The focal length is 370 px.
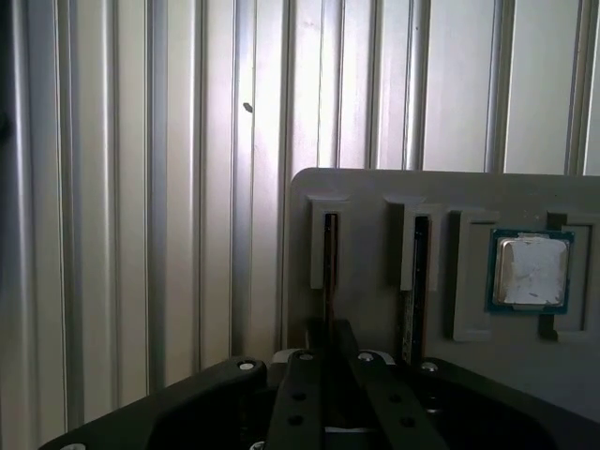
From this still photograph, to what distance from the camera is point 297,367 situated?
4.39 inches

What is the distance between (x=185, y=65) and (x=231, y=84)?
0.074ft

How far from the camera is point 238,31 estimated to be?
0.167 m

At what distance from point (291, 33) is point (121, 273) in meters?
0.136

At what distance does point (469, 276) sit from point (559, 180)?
6.2 centimetres

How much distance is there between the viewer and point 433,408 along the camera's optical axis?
0.347 feet

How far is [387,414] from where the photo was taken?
0.082 meters

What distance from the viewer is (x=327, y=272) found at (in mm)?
159

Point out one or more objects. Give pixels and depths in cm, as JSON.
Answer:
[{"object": "processor chip", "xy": [532, 272], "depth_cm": 15.9}, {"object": "grey holder", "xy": [375, 192], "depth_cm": 16.5}]

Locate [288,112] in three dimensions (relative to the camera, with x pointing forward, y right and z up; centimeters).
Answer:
(17.0, -0.6, 5.4)

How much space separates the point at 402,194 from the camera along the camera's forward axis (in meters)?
0.166

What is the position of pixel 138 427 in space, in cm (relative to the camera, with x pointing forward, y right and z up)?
(8.1, -3.6, -4.4)

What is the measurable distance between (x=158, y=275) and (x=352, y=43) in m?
0.140

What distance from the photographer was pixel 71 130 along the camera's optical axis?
0.168 metres

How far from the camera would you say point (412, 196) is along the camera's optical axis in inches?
6.52
